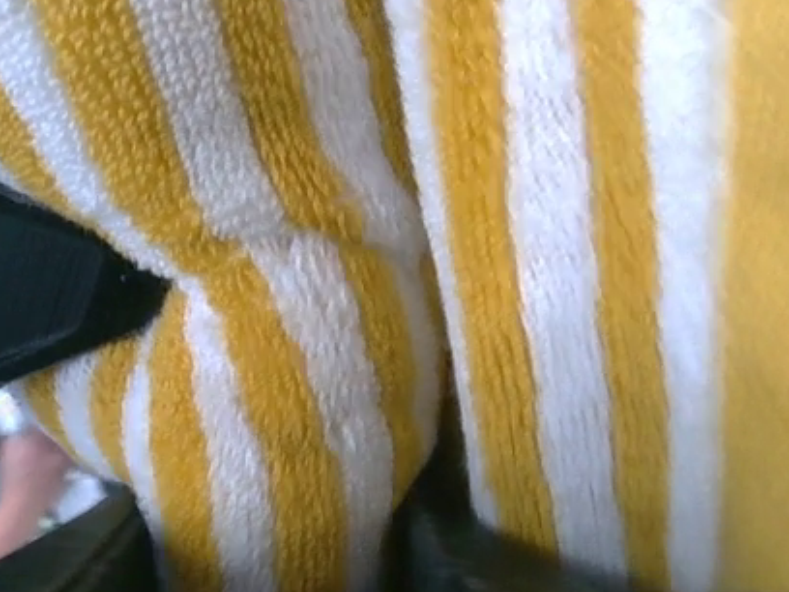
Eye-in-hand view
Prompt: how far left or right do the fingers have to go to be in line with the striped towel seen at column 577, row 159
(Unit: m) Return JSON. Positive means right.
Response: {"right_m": 0.033}

